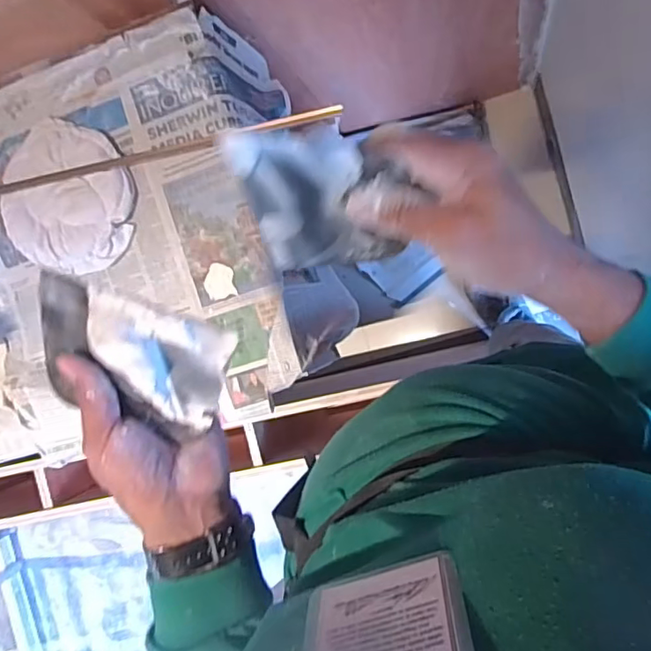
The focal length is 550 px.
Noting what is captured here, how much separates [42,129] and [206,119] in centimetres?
23.2

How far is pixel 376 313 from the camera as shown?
1479mm

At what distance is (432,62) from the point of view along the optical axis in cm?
112.7

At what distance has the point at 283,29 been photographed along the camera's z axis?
87.3cm

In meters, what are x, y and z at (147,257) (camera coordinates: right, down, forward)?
(-0.234, -0.092, 0.784)

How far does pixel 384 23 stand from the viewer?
0.94m

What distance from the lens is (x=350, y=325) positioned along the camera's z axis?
2.955 feet

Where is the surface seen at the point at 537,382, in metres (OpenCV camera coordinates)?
(0.167, 0.045, 0.408)

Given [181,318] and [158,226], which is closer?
[181,318]

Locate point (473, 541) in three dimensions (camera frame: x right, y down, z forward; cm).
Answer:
(6.9, 9.8, 24.2)

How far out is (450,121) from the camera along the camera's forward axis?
1.34m

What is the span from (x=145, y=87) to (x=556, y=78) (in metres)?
0.78

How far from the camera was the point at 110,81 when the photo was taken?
77.9 cm

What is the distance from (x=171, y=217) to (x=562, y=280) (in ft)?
1.93

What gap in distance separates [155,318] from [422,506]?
0.670 feet

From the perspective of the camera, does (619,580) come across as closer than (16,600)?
Yes

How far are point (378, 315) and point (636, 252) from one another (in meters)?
0.74

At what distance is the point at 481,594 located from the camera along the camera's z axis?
0.22 meters

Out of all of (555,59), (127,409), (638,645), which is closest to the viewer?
(638,645)

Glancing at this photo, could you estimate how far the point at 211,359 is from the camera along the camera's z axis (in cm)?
37.1

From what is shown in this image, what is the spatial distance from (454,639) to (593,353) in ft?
0.71

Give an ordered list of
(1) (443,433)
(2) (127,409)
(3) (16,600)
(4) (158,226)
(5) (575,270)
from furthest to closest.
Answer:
(3) (16,600)
(4) (158,226)
(2) (127,409)
(1) (443,433)
(5) (575,270)

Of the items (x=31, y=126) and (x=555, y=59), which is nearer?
(x=31, y=126)
